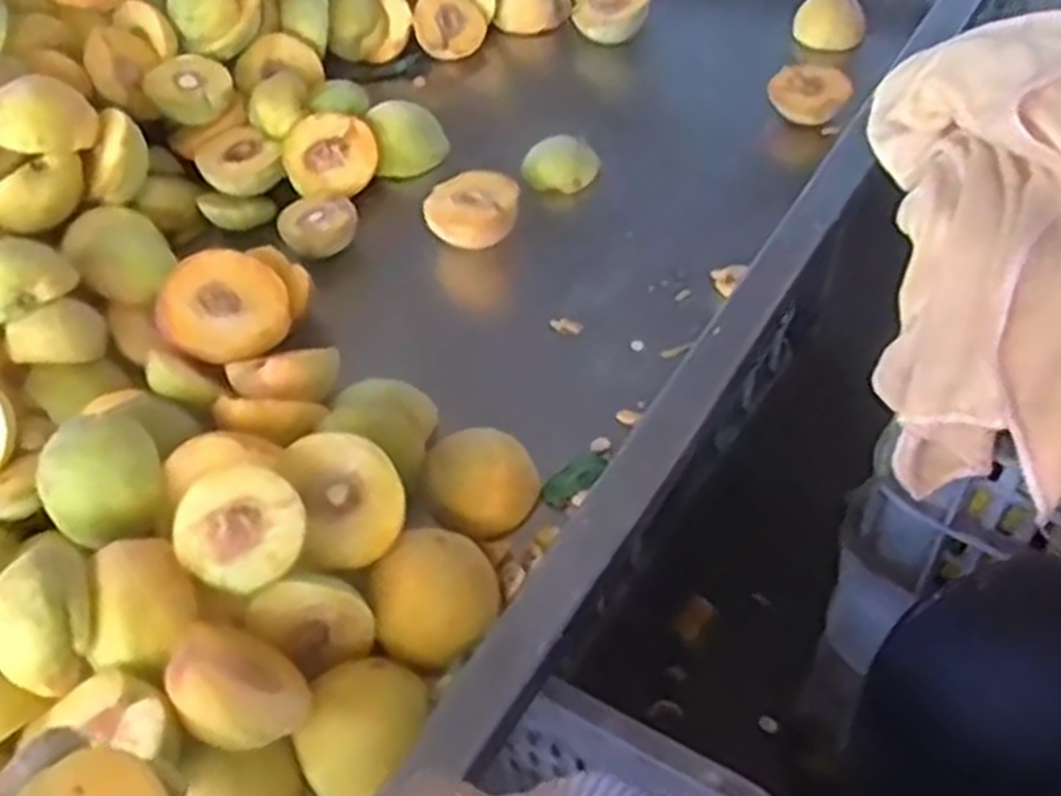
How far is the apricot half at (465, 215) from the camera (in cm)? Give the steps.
Edge pixels: (422, 210), (518, 210)
True size ≈ 6.3 cm
Apparent size = 518 − 422 = 96 px
Focal length ≈ 1010 px
Depth = focal length × true size / apparent size = 1010 × 6.3 / 96 = 66.3 cm
